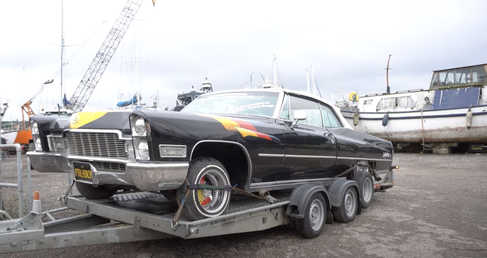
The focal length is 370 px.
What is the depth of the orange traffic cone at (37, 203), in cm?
309.4
